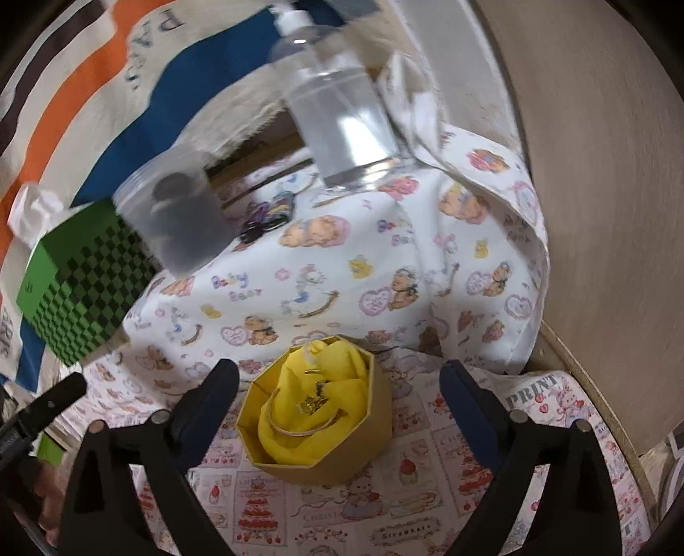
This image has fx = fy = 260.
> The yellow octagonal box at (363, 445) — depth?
The depth is 5.7 in.
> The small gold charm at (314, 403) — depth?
The depth is 8.1 in.
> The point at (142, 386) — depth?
The depth is 9.9 in.
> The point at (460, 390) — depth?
The depth is 3.3 in.
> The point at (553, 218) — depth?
The depth is 5.7 in.
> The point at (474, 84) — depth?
The depth is 6.0 in.
